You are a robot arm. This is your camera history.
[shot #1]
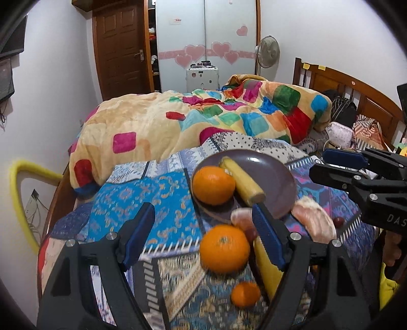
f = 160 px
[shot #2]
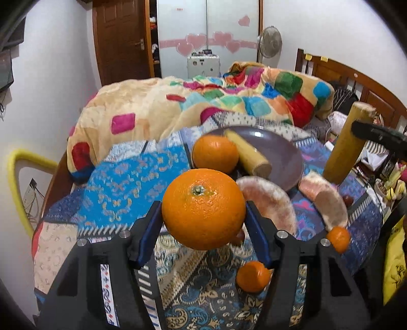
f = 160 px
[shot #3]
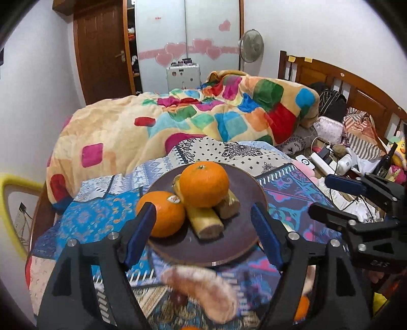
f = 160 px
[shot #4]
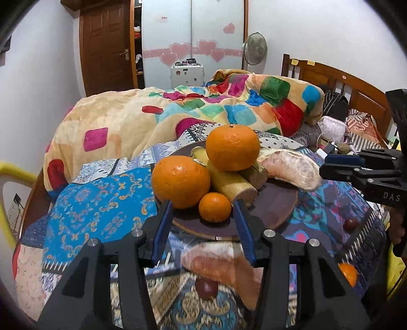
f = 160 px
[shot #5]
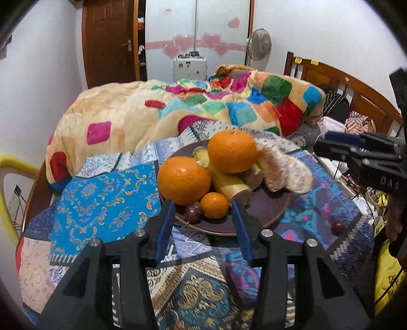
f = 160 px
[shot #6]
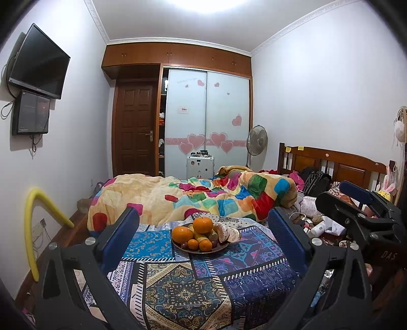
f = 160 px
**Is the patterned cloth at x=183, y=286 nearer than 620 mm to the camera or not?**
Yep.

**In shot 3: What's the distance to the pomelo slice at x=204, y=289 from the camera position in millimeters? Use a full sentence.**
The camera sees the pomelo slice at x=204, y=289 at a depth of 132 mm.

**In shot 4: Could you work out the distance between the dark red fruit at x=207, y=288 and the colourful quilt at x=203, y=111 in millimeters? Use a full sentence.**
The distance from the dark red fruit at x=207, y=288 to the colourful quilt at x=203, y=111 is 529 mm.

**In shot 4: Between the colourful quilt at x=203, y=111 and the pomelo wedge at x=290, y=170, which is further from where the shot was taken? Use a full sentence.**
Of the pair the pomelo wedge at x=290, y=170 and the colourful quilt at x=203, y=111, the one farther out is the colourful quilt.

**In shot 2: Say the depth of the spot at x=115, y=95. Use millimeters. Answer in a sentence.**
The distance from the camera to the spot at x=115, y=95 comes out to 547 mm.

